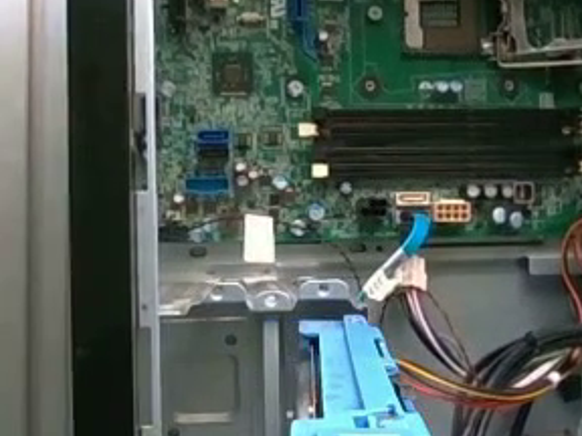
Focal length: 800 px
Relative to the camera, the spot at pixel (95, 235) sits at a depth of 0.25 m.
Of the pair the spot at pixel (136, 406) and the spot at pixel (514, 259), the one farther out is the spot at pixel (514, 259).
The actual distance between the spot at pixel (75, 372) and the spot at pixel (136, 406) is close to 0.02 m.
